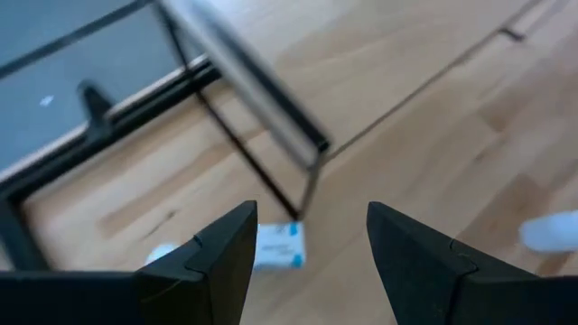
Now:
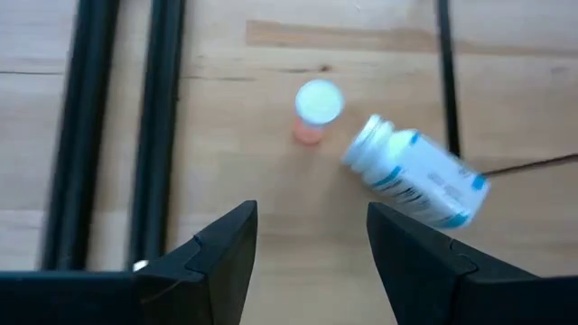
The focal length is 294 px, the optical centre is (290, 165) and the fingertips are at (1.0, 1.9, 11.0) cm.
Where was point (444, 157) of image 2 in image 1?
[265, 230]
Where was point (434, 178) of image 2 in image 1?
[266, 249]
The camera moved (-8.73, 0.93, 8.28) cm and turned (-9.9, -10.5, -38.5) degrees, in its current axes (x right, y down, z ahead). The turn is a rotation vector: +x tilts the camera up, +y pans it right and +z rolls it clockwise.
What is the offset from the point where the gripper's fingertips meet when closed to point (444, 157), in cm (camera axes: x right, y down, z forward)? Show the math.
In image 1: (265, 230)
Lens distortion: small
With the camera's turn undone = (265, 230) rotated by (9.9, 10.5, 38.5) degrees = (297, 170)
Disparity in x = 297 − 444 = -147 px
Pixels from centre = 297 − 290 = 7 px
Depth = (focal length × move right − pixels from centre × move ahead) ÷ disparity = (294 × (-8.73) − 7 × 8.28) ÷ (-147) = (-2566.62 − 57.96) ÷ (-147) = -2624.58 ÷ (-147) = 17.9 cm
Right of the camera = (x − centre x) × depth ÷ focal length = (444 − 290) × 17.9 ÷ 294 = 9.4 cm
Down from the camera = (y − centre y) × depth ÷ focal length = (157 − 165) × 17.9 ÷ 294 = -0.5 cm
From the fingertips = (right, down, depth) − fingertips = (9.4, -0.5, 17.9) − (1.0, 1.9, 11.0) = (8.4, -2.4, 6.9) cm
Between the fingers? no
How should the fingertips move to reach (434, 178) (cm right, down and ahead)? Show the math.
In image 1: (266, 249)
Lens distortion: small
With the camera's turn undone = (266, 249) rotated by (9.9, 10.5, 38.5) degrees = (287, 184)
Disparity in x = 287 − 434 = -147 px
Pixels from centre = 287 − 290 = -3 px
Depth = (focal length × move right − pixels from centre × move ahead) ÷ disparity = (294 × (-8.73) − (-3) × 8.28) ÷ (-147) = (-2566.62 − (-24.84)) ÷ (-147) = -2541.78 ÷ (-147) = 17.3 cm
Right of the camera = (x − centre x) × depth ÷ focal length = (434 − 290) × 17.3 ÷ 294 = 8.5 cm
Down from the camera = (y − centre y) × depth ÷ focal length = (178 − 165) × 17.3 ÷ 294 = 0.8 cm
From the fingertips = (right, down, depth) − fingertips = (8.5, 0.8, 17.3) − (1.0, 1.9, 11.0) = (7.5, -1.1, 6.3) cm
Between the fingers? no
